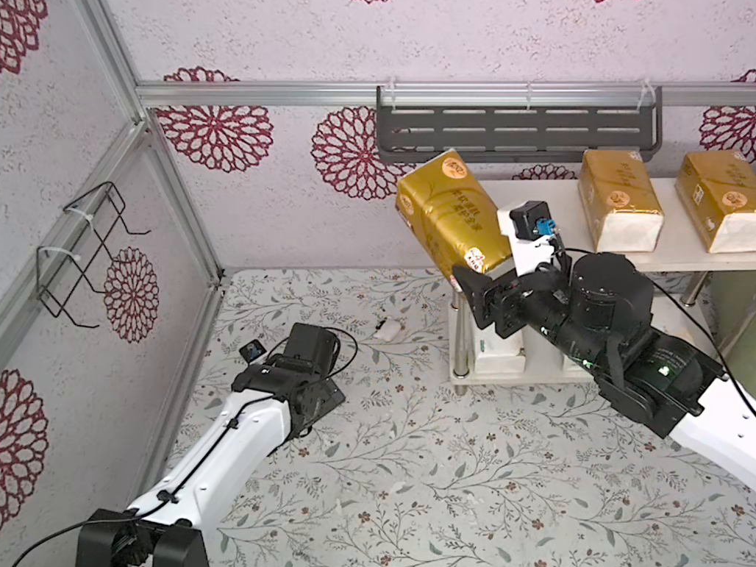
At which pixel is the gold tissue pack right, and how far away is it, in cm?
(732, 209), 72.2 cm
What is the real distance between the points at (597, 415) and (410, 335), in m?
0.399
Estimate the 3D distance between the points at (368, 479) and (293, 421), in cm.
35.6
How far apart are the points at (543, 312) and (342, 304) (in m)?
0.708
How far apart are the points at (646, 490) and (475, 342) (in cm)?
37.9
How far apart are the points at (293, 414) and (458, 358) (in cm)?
39.2
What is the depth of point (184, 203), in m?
1.111
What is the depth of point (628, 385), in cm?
49.0
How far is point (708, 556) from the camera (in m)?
0.847
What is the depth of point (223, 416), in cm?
55.2
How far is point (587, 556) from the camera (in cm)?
84.8
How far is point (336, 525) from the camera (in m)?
0.878
